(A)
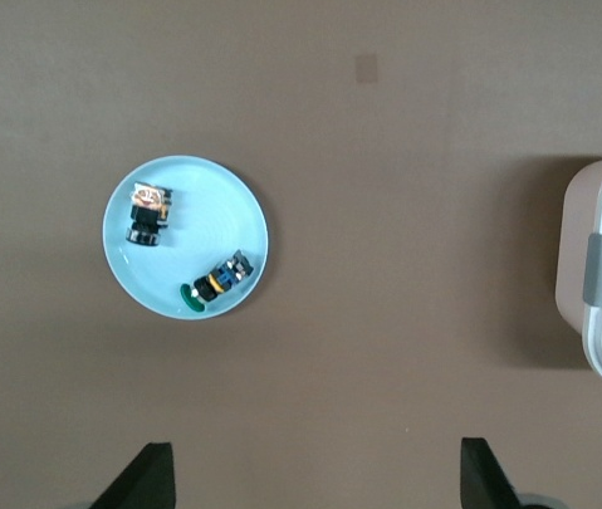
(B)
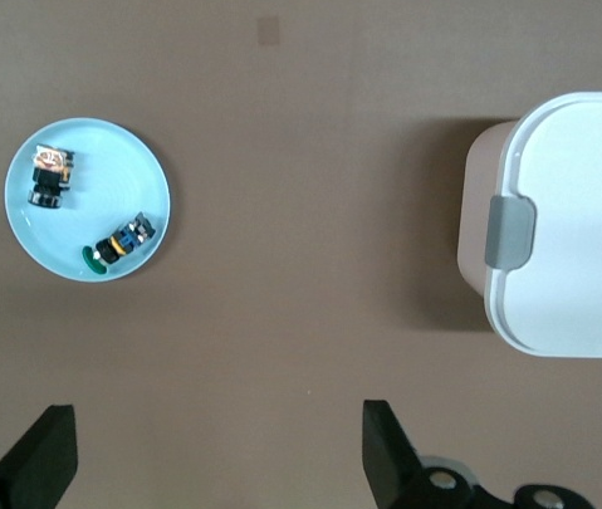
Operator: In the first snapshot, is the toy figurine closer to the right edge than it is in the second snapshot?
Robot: yes
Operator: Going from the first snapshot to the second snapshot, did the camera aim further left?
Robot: no
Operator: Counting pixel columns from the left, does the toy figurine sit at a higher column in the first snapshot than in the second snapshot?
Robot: yes
